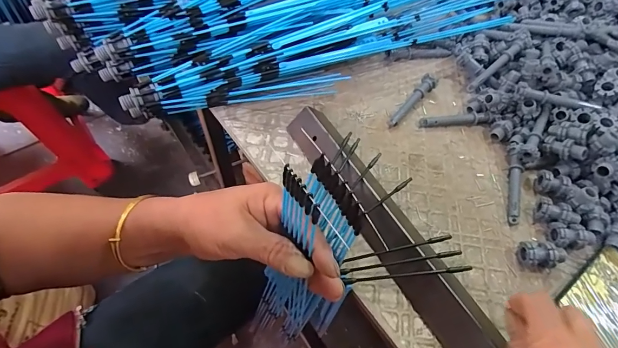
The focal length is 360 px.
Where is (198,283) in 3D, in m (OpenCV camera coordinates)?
(-0.140, 0.139, 0.483)

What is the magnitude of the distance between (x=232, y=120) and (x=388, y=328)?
26.7 centimetres

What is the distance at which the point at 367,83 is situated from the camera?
0.46 metres

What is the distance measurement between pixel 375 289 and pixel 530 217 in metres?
0.18

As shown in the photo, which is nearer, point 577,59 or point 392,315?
point 392,315

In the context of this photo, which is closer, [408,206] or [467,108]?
[408,206]

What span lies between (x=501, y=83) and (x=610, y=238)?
201 millimetres

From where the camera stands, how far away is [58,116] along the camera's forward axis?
1109 mm

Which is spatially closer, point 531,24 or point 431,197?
point 431,197

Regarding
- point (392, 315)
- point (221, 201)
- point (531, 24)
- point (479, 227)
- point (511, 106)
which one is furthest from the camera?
point (531, 24)

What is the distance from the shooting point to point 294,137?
404 millimetres

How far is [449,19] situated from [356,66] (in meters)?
0.17

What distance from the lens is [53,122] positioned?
1.07 meters

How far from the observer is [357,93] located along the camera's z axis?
1.476ft

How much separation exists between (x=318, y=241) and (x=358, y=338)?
0.88m

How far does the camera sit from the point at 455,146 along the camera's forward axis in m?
0.41

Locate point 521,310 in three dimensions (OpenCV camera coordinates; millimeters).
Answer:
(149, 94, 253)

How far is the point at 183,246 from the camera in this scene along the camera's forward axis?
11.35 inches

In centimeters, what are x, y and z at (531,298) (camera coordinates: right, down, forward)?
(15.5, 8.6, 25.1)

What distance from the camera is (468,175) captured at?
390 millimetres

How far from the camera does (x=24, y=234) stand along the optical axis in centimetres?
30.5

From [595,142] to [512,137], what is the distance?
76 mm

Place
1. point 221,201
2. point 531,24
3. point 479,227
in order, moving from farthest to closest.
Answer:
point 531,24 > point 479,227 > point 221,201
